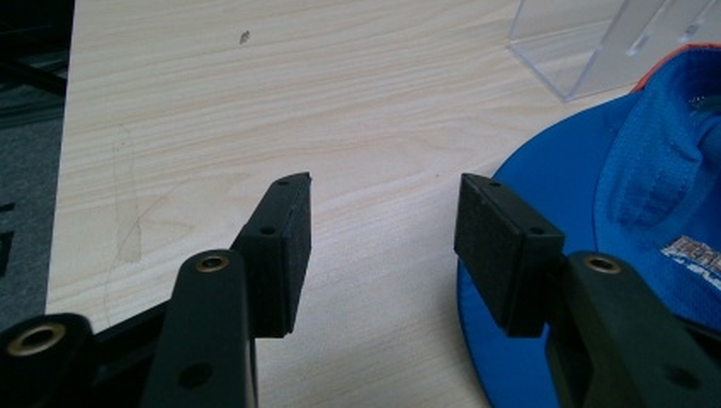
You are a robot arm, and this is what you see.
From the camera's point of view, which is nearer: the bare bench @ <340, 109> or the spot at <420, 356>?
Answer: the spot at <420, 356>
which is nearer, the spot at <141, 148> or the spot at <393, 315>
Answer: the spot at <393, 315>
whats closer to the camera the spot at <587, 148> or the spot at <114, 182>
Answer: the spot at <587, 148>
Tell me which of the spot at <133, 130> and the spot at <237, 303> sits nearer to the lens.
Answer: the spot at <237, 303>
